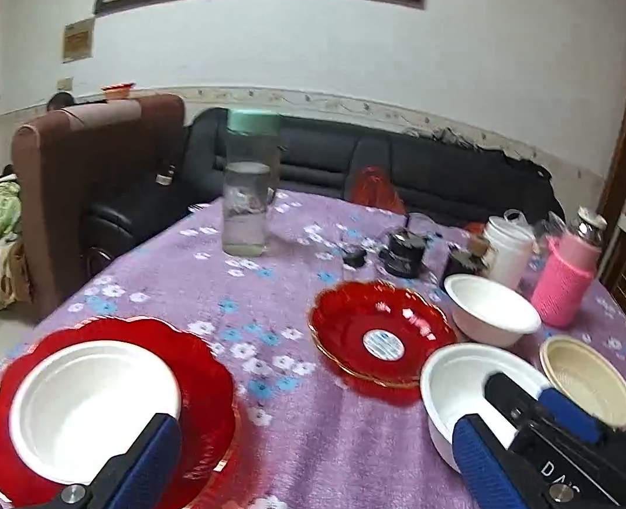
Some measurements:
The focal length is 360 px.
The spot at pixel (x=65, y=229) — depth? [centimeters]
117.0 cm.
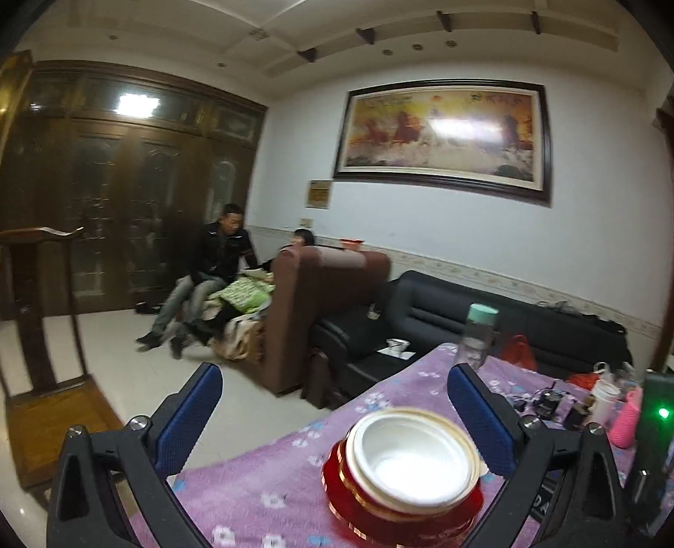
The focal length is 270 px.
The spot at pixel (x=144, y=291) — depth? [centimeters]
236.5 cm.
